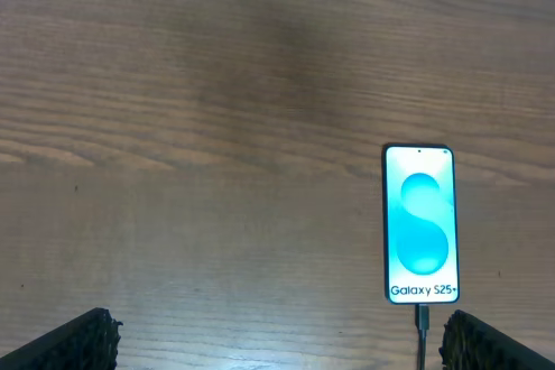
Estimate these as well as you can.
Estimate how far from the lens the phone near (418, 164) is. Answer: 36.9 centimeters.
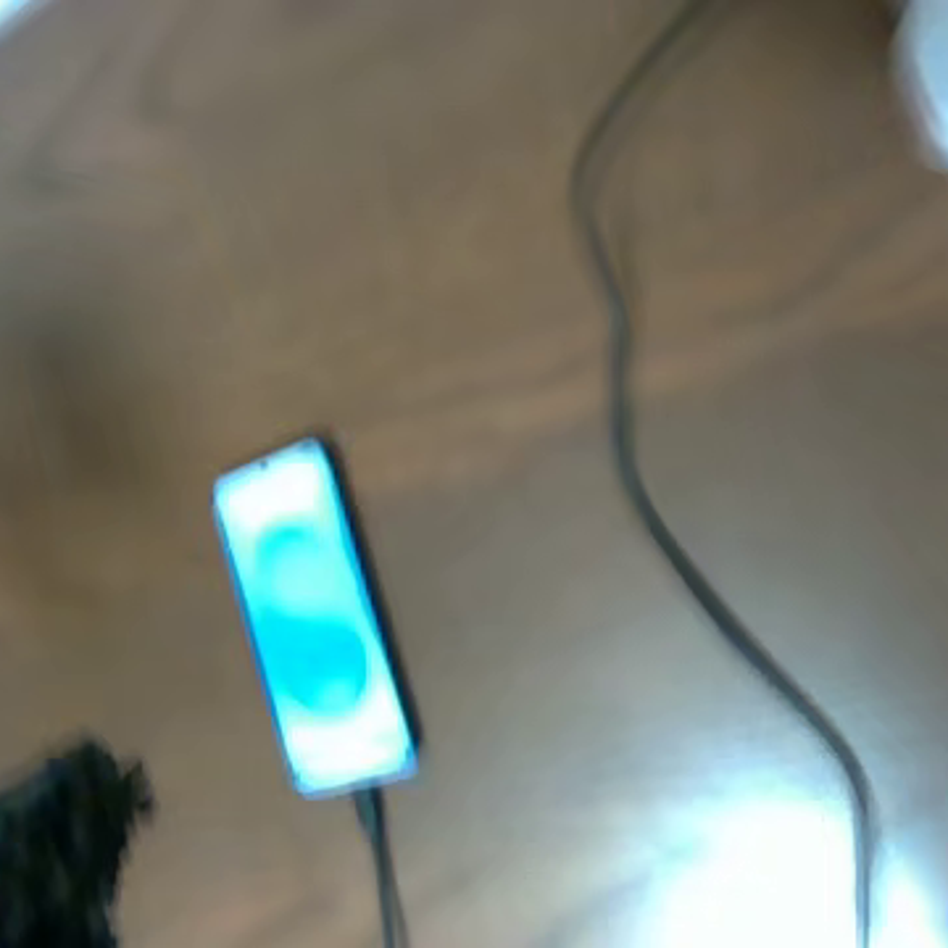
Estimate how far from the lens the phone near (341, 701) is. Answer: 40.7 centimeters.
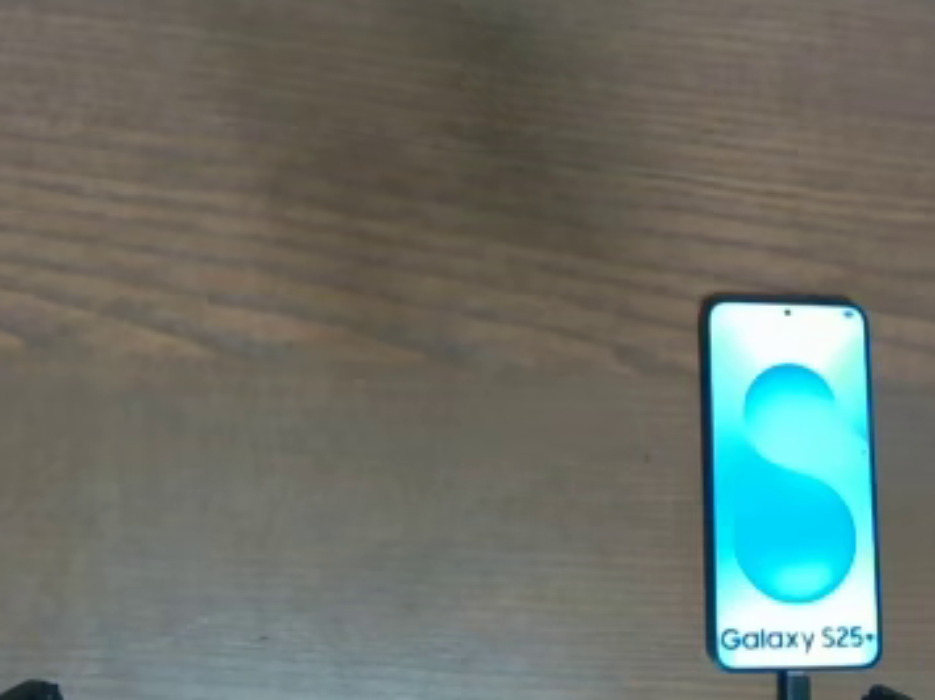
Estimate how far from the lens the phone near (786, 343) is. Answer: 36.9 centimeters.
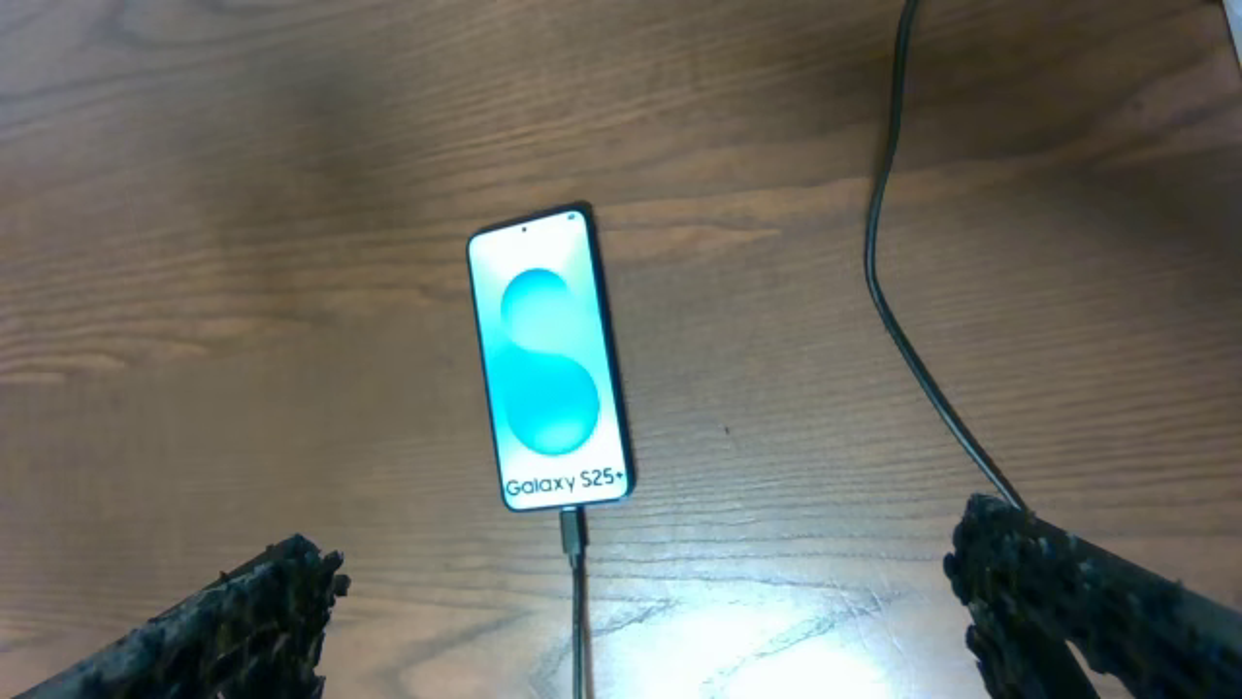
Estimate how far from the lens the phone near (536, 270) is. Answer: 34.5 centimeters.
